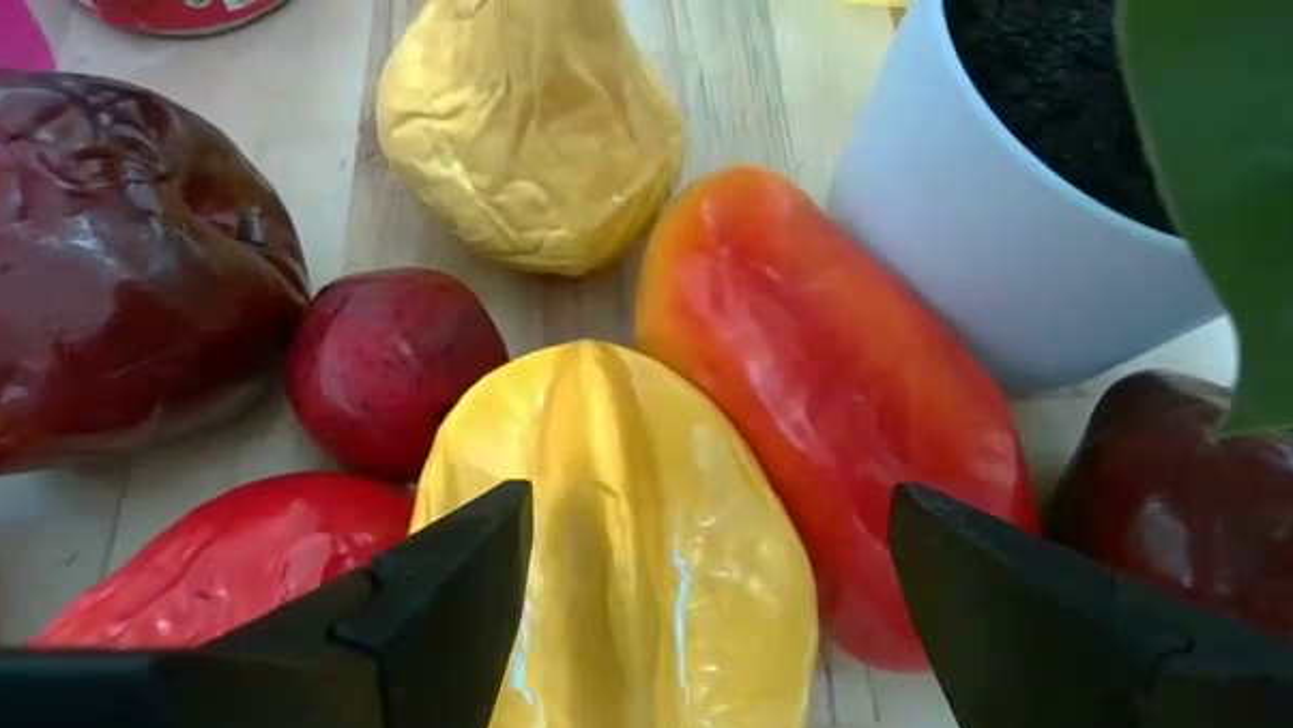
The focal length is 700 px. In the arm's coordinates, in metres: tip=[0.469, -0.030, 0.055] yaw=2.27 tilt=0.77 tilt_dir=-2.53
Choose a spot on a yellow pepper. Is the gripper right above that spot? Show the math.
Yellow pepper: at (613, 561)
Spot straight below the gripper: (703, 524)
Offset right in the image ≈ -0.015 m
Offset up in the image ≈ -0.007 m
Image right, in the arm's axes = (cos(yaw), sin(yaw)) = (cos(2.27), sin(2.27)) = (-0.644, 0.765)
Image up, in the arm's axes = (-sin(yaw), cos(yaw)) = (-0.765, -0.644)
Move = offset right × image right + offset up × image up = -0.015 × (-0.644, 0.765) + (-0.007) × (-0.765, -0.644) = (0.015, -0.007) m
Goal = tip + move = (0.469, -0.030) + (0.015, -0.007) = (0.484, -0.037) m
Length of the move = √(0.015² + (-0.007)²) = 0.017 m
Lined up (within 0.02 m)? 0.017 < 0.02, so yes
